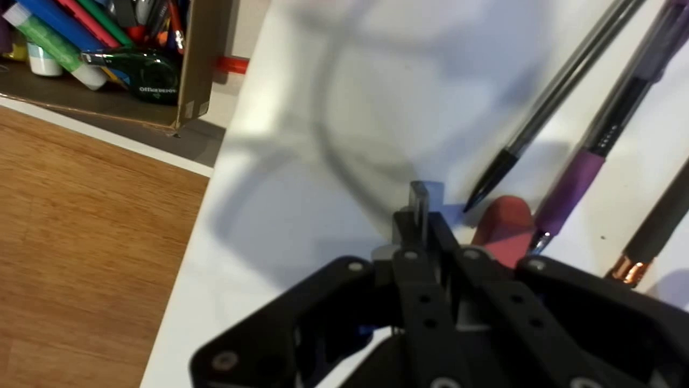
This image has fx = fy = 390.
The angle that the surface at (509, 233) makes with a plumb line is 80°.
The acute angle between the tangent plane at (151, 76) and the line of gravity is 88°.
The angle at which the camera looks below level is 69°.
